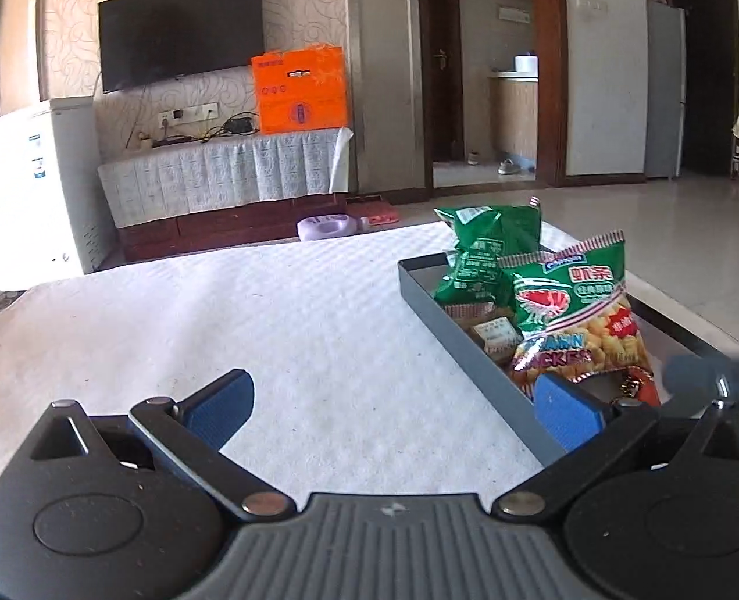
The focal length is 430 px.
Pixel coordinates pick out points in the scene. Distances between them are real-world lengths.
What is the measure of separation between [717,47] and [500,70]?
2.538m

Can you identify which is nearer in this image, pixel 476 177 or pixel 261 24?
pixel 261 24

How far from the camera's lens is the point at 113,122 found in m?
1.947

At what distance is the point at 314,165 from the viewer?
189.7 centimetres

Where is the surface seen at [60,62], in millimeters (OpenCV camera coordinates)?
(-1785, -1284, 1703)

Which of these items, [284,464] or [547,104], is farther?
[547,104]

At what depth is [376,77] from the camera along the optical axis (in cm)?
214.0

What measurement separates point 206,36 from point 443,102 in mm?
2310

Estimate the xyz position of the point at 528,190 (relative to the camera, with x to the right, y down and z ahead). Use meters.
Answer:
(1.057, -0.724, 2.691)

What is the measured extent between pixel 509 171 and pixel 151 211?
257.5 centimetres

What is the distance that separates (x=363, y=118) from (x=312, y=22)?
2.038ft

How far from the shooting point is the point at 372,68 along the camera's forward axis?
211.5 centimetres

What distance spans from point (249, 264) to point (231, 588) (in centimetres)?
56.8

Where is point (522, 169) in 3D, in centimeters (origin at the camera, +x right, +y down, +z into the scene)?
(124.0, -105.7, 327.0)

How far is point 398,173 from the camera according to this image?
2.415 meters

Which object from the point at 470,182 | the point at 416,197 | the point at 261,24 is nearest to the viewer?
the point at 261,24

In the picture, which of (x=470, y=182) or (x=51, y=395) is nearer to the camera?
(x=51, y=395)

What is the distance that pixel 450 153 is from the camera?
3712 mm

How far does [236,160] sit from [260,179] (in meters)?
0.143

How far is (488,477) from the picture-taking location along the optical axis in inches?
9.94

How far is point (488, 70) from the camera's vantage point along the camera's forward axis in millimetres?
3440

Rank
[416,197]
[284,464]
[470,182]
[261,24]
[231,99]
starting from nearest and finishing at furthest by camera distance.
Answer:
[284,464]
[261,24]
[231,99]
[416,197]
[470,182]

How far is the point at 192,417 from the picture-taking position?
4.32 inches
